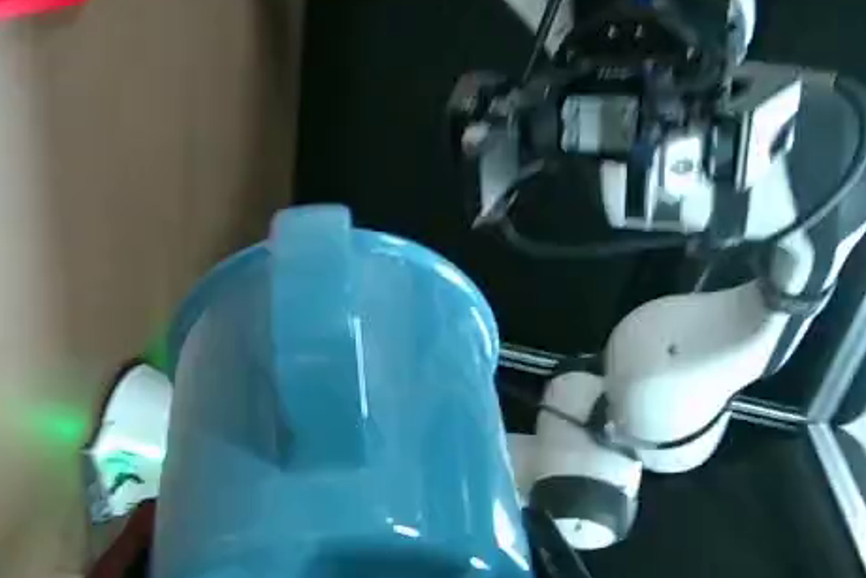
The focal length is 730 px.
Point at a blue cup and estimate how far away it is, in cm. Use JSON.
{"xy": [330, 467], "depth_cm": 11.3}
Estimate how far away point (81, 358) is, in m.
0.89
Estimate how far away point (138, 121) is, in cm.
90.2
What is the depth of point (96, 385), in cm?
93.7
